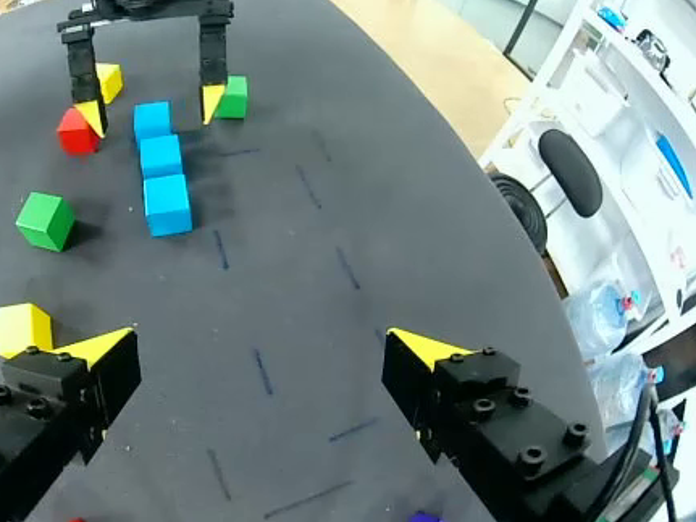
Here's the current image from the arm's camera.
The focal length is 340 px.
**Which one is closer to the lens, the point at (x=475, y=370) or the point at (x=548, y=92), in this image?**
point at (x=475, y=370)

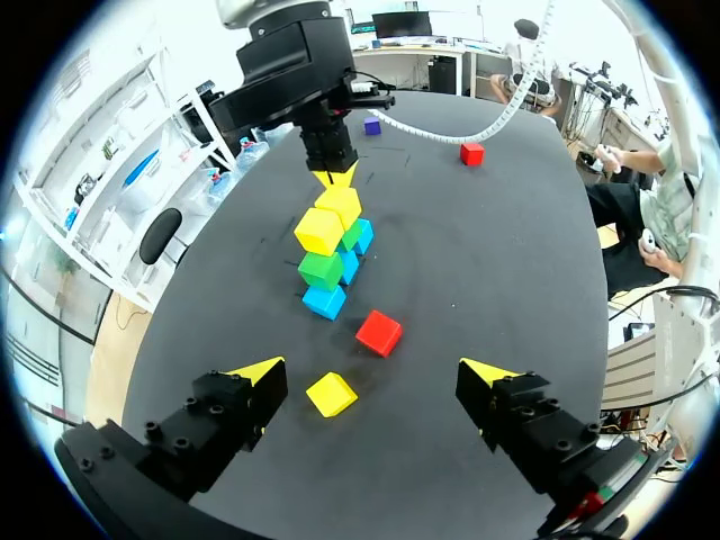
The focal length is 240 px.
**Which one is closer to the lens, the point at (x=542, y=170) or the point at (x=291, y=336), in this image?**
point at (x=291, y=336)

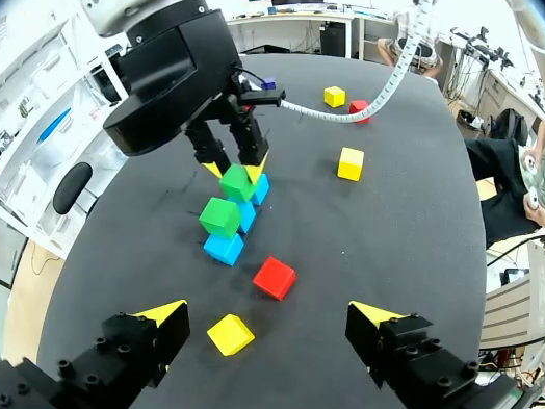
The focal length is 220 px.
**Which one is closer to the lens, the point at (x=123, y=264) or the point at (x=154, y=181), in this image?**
point at (x=123, y=264)

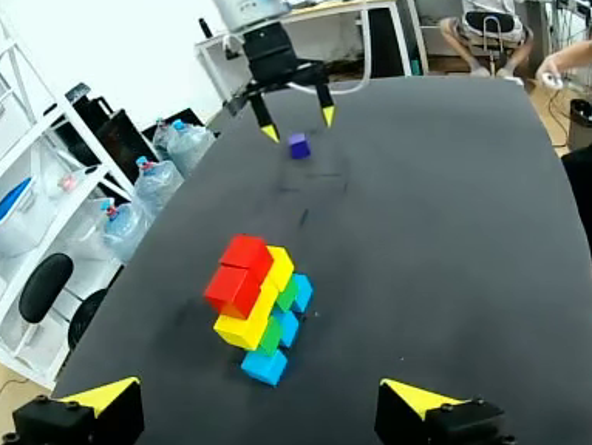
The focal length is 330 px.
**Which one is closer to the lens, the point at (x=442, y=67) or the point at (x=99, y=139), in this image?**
point at (x=99, y=139)

